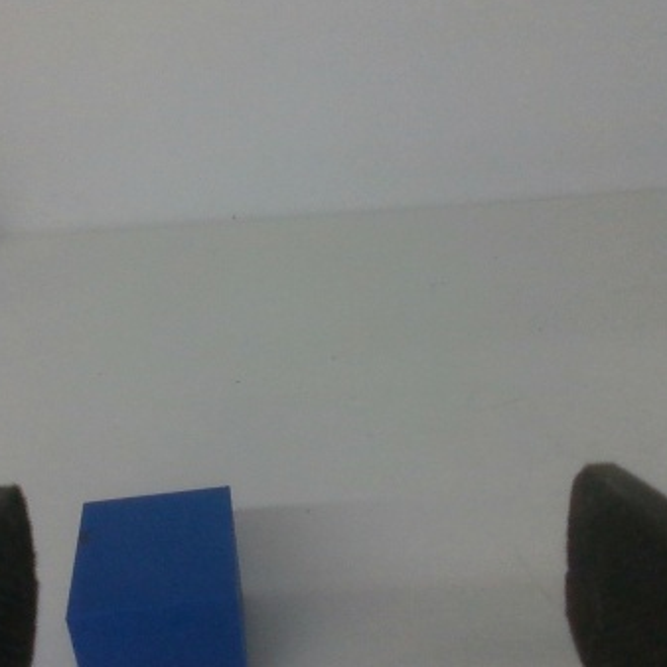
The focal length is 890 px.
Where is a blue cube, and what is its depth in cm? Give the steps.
Pixel: (152, 596)
Opposite edges: (71, 589), (238, 576)
Span in pixels = √((238 − 71)² + (589 − 576)²) = 168 px
Actual span ≈ 5.2 cm
Depth = focal length × actual span ÷ span in pixels = 890 × 5.2 ÷ 168 = 27.5 cm
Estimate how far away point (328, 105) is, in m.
0.62
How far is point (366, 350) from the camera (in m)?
0.49
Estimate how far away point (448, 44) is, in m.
0.59
